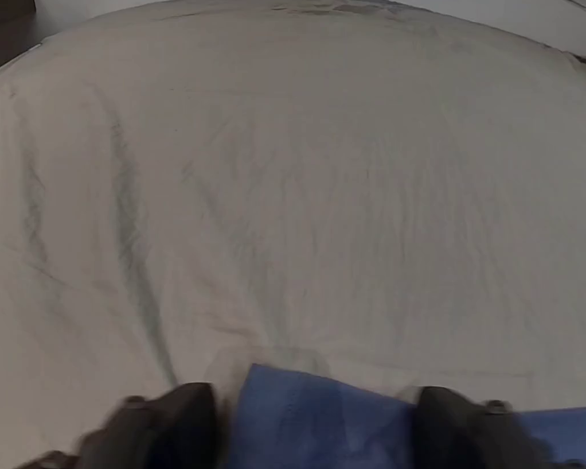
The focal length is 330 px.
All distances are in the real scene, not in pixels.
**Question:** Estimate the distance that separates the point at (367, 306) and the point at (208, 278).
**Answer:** 2.7 inches

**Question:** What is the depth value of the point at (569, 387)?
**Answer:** 3.7 inches

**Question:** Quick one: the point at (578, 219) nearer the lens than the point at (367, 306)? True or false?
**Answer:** false

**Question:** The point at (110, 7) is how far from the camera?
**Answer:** 35.9 inches

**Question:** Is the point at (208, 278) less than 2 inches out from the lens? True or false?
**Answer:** false

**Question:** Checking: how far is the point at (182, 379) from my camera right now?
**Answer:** 4.2 inches

